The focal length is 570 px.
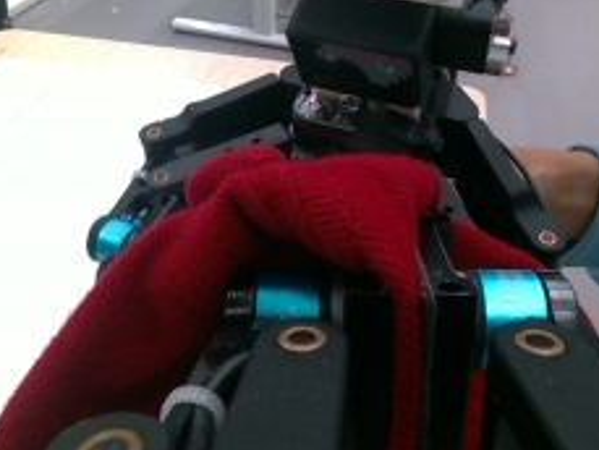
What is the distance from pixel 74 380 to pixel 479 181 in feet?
0.444

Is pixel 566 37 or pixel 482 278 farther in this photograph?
pixel 566 37

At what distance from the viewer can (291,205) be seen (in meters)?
0.085

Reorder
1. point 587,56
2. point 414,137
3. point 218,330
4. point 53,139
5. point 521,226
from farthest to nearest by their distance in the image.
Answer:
point 587,56 > point 53,139 > point 414,137 > point 521,226 > point 218,330

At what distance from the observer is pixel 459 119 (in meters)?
0.187

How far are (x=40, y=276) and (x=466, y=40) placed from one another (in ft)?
1.061

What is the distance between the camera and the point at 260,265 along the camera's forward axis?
92 mm

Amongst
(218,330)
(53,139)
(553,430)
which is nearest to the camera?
(553,430)

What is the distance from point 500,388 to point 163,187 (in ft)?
0.447

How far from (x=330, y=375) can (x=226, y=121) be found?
151 mm

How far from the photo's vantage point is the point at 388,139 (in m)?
0.188

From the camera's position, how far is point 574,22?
261.4 cm

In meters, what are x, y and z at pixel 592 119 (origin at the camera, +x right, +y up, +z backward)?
(1.036, 0.375, -1.942)

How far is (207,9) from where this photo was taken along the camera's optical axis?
8.013ft

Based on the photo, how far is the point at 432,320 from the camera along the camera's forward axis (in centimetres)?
8.4

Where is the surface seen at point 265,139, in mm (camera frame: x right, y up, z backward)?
(-11, 29, -196)

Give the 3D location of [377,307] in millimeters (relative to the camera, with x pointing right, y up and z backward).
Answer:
(12, -12, -83)

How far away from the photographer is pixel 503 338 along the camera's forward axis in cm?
7.4

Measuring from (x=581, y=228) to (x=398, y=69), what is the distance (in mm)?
155

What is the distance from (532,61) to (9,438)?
8.233ft

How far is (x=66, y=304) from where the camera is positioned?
36.7 centimetres

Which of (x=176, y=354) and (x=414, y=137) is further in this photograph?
(x=414, y=137)

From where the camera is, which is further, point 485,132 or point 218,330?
point 485,132
